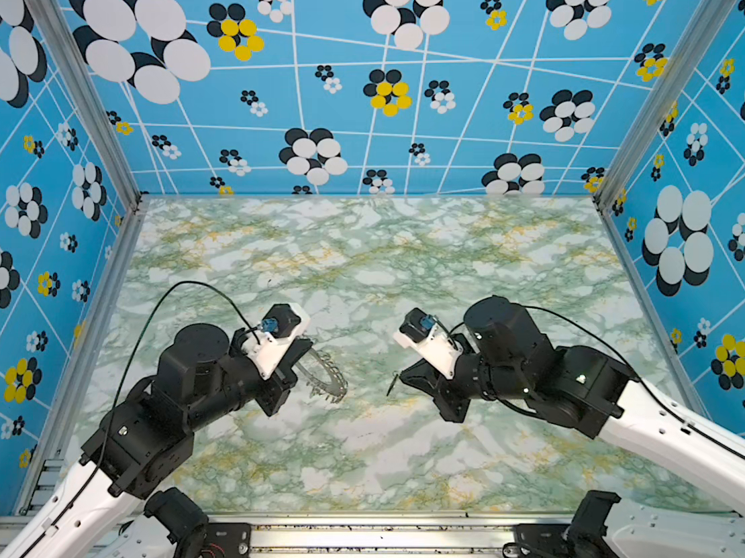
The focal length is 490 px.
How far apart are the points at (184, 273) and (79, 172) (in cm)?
30.7
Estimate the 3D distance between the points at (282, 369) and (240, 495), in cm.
34.2
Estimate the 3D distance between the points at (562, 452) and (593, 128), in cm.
69.5
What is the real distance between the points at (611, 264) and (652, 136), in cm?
29.1
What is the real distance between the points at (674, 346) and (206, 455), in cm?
94.2
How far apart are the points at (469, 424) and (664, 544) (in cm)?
34.1
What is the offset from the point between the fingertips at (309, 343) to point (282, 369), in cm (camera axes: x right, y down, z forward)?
-2.8, 1.3, -8.7
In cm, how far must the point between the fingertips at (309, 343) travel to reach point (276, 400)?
11.1
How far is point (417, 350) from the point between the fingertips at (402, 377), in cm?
11.1
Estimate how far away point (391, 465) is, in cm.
83.1
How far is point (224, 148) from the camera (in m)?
1.162
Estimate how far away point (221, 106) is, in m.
1.075
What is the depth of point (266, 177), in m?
1.226
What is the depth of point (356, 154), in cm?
118.4
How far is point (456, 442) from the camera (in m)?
0.855
